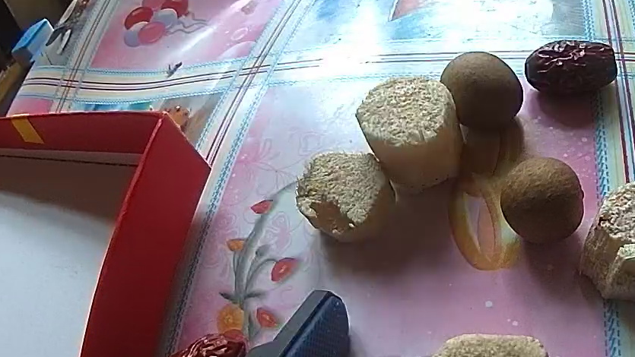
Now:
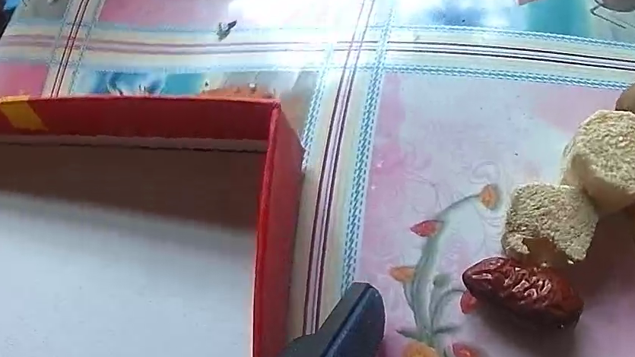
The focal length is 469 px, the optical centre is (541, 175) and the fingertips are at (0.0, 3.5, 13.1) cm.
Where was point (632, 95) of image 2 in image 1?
[452, 69]
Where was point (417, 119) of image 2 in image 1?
[281, 121]
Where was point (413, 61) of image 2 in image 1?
[291, 76]
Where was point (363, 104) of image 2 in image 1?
[244, 113]
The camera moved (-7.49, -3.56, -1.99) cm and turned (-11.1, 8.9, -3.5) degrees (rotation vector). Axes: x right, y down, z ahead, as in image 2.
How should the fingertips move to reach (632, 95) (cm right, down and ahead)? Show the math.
Match in image 1: (452, 69)
Lens distortion: small
Corrected for the turn = (452, 69) rotated by (11.1, -8.9, 3.5) degrees = (375, -48)
Parallax in x = 375 - 632 = -257 px
Pixels from centre = 375 - 541 = -166 px
Depth = (focal length * move right - pixels from centre * move ahead) / parallax = (469 * (-7.49) - (-166) * (-1.99)) / (-257) = (-3512.81 - 330.34) / (-257) = -3843.15 / (-257) = 15.0 cm
Right of the camera = (x - centre x) * depth / focal length = (632 - 541) * 15.0 / 469 = 2.9 cm
Down from the camera = (y - centre y) * depth / focal length = (95 - 175) * 15.0 / 469 = -2.6 cm
From the fingertips = (right, down, depth) - fingertips = (2.9, -2.6, 15.0) - (0.0, 3.5, 13.1) = (2.9, -6.1, 1.9) cm
Between the fingers? no
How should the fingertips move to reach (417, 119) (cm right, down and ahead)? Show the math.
Match in image 1: (281, 121)
Lens distortion: too large to triangulate
Depth by eye ~ 14.8 cm
Right of the camera = (x - centre x) * depth / focal length = (417 - 541) * 14.8 / 469 = -3.9 cm
Down from the camera = (y - centre y) * depth / focal length = (119 - 175) * 14.8 / 469 = -1.8 cm
From the fingertips = (right, down, depth) - fingertips = (-3.9, -1.8, 14.8) - (0.0, 3.5, 13.1) = (-3.9, -5.3, 1.7) cm
Between the fingers? no
